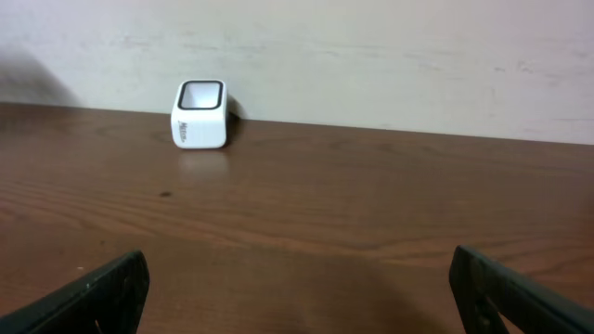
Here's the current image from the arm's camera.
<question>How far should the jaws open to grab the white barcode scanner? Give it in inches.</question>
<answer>The white barcode scanner measures 3.4 in across.</answer>
